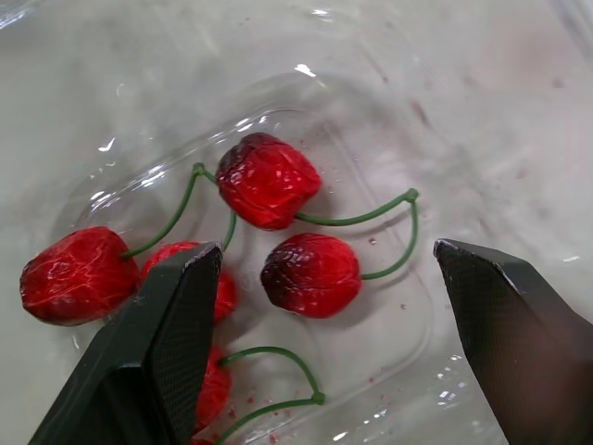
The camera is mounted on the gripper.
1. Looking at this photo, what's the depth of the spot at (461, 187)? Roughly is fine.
14 centimeters
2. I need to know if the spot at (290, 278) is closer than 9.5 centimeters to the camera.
no
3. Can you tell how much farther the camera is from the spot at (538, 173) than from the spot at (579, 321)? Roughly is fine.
7 centimeters
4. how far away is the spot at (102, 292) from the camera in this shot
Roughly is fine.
12 centimeters
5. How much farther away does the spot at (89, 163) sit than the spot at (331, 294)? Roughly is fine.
2 centimeters
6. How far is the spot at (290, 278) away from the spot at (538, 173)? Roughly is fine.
10 centimeters
